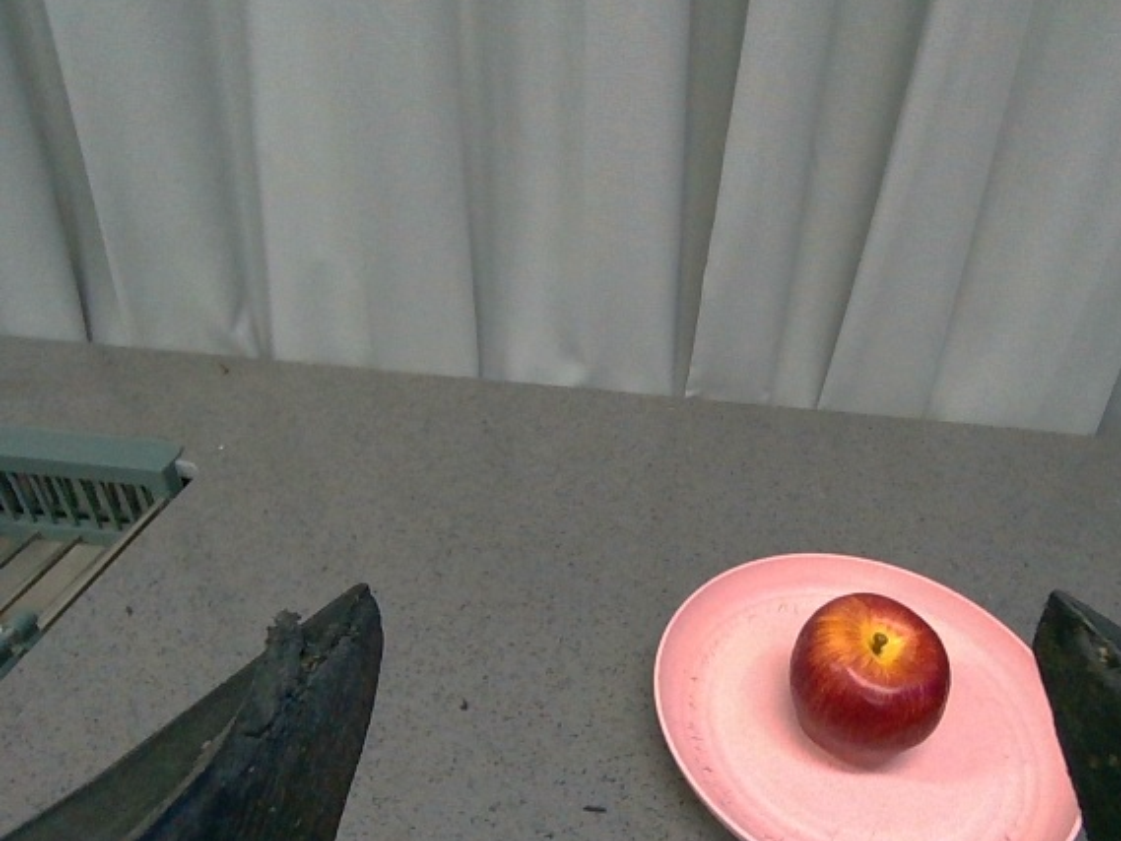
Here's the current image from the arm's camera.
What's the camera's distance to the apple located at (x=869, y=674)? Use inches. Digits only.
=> 15.0
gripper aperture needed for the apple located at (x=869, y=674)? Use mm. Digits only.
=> 80
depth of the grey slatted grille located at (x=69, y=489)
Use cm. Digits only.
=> 63.1
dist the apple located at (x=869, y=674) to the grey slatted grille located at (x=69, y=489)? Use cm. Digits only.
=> 62.8
